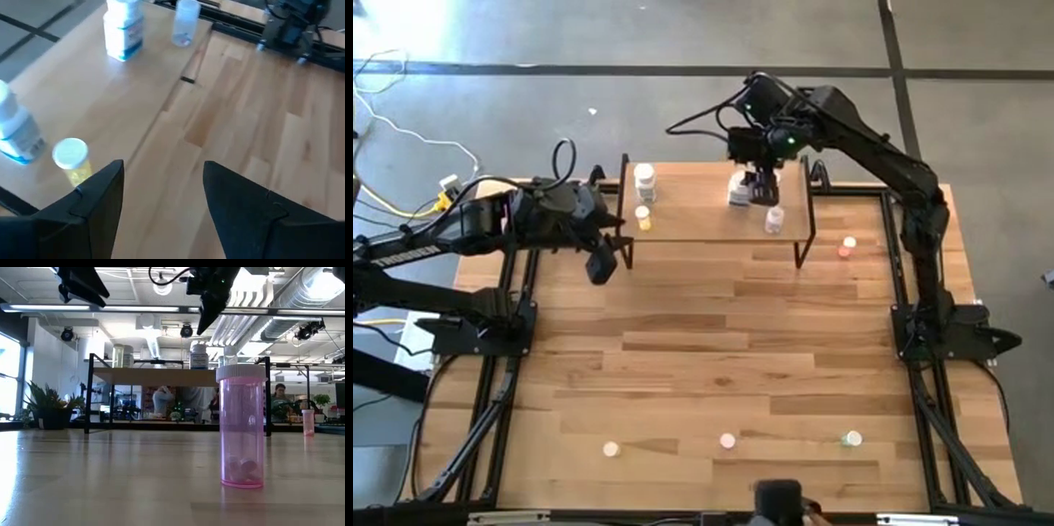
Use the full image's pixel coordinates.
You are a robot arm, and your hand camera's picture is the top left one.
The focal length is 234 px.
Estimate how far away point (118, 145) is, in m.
0.26
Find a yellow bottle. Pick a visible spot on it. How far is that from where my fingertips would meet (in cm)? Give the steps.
Where the fingertips would meet: pixel (168, 172), depth ≈ 11.0 cm
Yellow bottle: pixel (71, 156), depth ≈ 18.4 cm
Forward = object depth - fingertip depth = 18.4 - 11.0 = 7.4 cm
Right of the fingertips ≈ -7.0 cm
Down from the fingertips ≈ 0.1 cm
Distance = √(forward² + right² + down²) = √(7.4² + (-7.0)² + 0.1²) = 10.2 cm
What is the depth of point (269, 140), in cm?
45.0
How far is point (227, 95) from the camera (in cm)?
51.0
